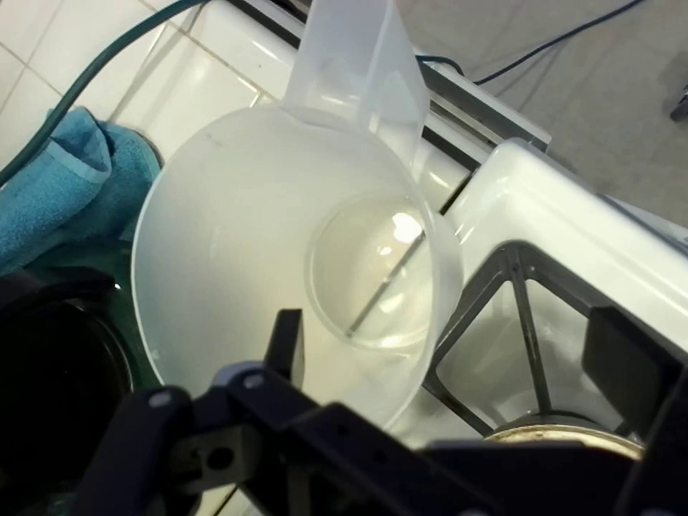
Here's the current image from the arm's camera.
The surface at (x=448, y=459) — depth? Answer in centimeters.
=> 9.1
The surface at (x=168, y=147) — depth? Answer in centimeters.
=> 45.0
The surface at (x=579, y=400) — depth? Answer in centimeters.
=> 38.0
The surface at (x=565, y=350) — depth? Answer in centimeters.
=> 38.3
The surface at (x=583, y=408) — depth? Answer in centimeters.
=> 37.9
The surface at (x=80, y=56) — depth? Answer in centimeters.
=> 48.3
